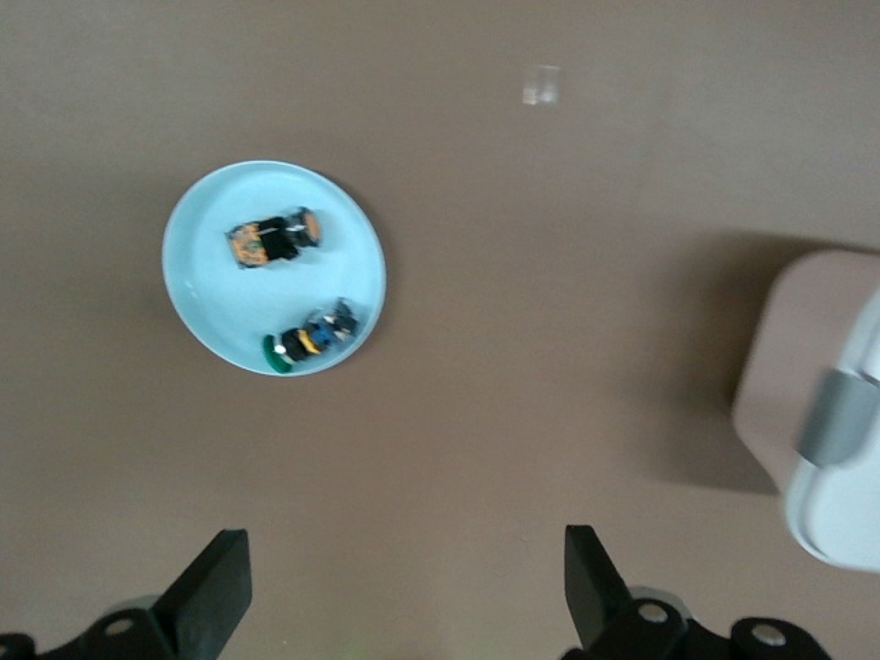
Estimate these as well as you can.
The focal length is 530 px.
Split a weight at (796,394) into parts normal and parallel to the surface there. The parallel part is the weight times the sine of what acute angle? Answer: 75 degrees
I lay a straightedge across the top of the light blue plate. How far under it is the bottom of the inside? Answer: 1.7 cm
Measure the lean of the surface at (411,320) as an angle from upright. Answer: 90 degrees
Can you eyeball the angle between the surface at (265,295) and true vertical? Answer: 89 degrees
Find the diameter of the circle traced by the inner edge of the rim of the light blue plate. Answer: 17.7 cm
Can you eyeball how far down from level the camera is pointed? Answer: 72 degrees
